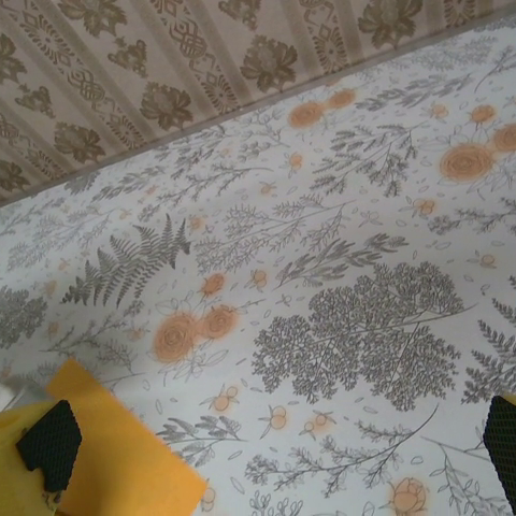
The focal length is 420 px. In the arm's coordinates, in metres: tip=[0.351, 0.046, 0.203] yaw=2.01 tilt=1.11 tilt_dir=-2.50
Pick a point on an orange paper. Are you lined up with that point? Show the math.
Orange paper: at (127, 473)
Going straight down, the gripper lands at: (408, 502)
Gap right in the image ≈ -0.198 m
Gap up in the image ≈ 0.028 m
Image right, in the arm's axes = (cos(yaw), sin(yaw)) = (cos(2.01), sin(2.01)) = (-0.425, 0.905)
Image up, in the arm's axes = (-sin(yaw), cos(yaw)) = (-0.905, -0.425)
Move = gap right · image right + gap up · image up = -0.198 · (-0.425, 0.905) + 0.028 · (-0.905, -0.425) = (0.059, -0.191) m
New position = tip + move = (0.351, 0.046) + (0.059, -0.191) = (0.410, -0.145) m
Length of the move = √(0.059² + (-0.191)²) = 0.200 m
Lined up (within 0.02 m)? 0.200 ≥ 0.02, so no
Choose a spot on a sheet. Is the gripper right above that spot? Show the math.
Sheet: at (309, 285)
Going straight down, the gripper lands at: (408, 502)
Gap right in the image ≈ -0.048 m
Gap up in the image ≈ 0.153 m
Image right, in the arm's axes = (cos(yaw), sin(yaw)) = (cos(2.01), sin(2.01)) = (-0.425, 0.905)
Image up, in the arm's axes = (-sin(yaw), cos(yaw)) = (-0.905, -0.425)
Move = gap right · image right + gap up · image up = -0.048 · (-0.425, 0.905) + 0.153 · (-0.905, -0.425) = (-0.118, -0.108) m
New position = tip + move = (0.351, 0.046) + (-0.118, -0.108) = (0.233, -0.062) m
Length of the move = √((-0.118)² + (-0.108)²) = 0.160 m
Lined up (within 0.02 m)? 0.160 ≥ 0.02, so no
